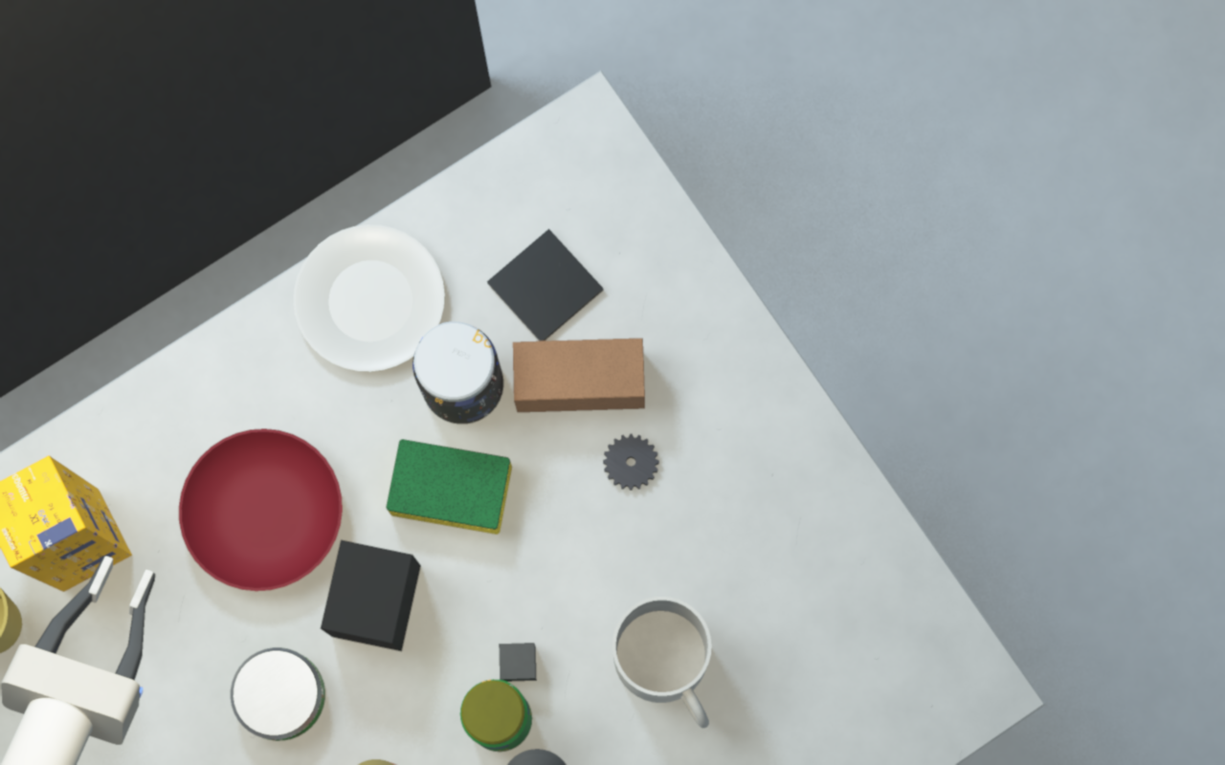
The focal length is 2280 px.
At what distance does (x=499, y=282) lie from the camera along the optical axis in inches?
86.97

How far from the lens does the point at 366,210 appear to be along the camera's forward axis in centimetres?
307.7

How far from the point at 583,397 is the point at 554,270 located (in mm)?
149

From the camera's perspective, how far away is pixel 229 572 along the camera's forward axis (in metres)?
2.145

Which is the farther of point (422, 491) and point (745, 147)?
point (745, 147)

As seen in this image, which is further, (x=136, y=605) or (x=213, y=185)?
(x=213, y=185)

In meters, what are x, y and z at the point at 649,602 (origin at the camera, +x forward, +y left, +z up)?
(2.063, -0.033, -0.200)

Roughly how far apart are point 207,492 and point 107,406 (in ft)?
0.439

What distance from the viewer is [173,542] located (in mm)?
2170

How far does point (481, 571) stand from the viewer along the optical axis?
85.10 inches

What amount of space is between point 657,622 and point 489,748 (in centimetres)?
20.6

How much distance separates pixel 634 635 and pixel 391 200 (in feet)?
3.614

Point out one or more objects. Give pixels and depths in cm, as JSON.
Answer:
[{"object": "jar", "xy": [458, 372], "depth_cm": 208.4}, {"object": "plate", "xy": [367, 297], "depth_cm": 221.3}]

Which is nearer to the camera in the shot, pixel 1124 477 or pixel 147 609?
pixel 147 609

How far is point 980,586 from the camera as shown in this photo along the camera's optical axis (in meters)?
2.965

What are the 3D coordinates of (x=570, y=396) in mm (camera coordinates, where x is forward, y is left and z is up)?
(2132, 39, -13)

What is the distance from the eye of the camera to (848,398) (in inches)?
118.79

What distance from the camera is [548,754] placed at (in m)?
1.979
